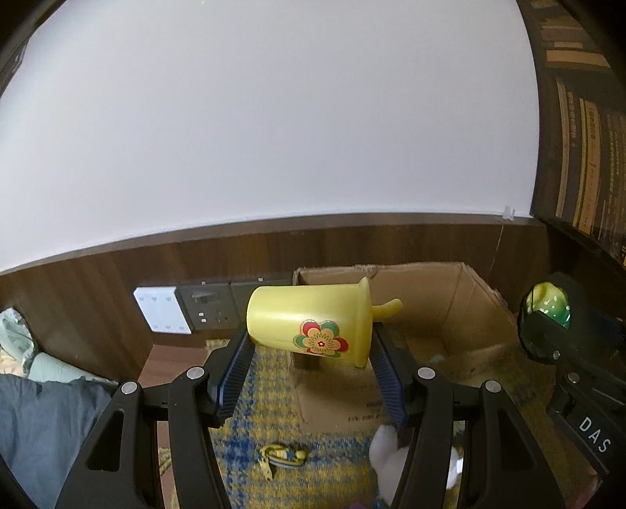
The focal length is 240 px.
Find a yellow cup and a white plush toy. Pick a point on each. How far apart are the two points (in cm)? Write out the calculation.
Yellow cup: pixel (327, 320), depth ≈ 9.5 cm
White plush toy: pixel (387, 460), depth ≈ 17.6 cm
Gap in the image plane ≈ 19.0 cm
Depth gap = 17.6 − 9.5 = 8.1 cm
Distance = √(gap in the image plane² + depth gap²) = √(19.0² + 8.1²) = 20.7 cm
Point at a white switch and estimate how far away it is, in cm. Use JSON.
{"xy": [157, 303], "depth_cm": 31.9}
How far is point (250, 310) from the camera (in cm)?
10.6
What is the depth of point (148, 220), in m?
0.305
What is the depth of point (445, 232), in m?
0.289
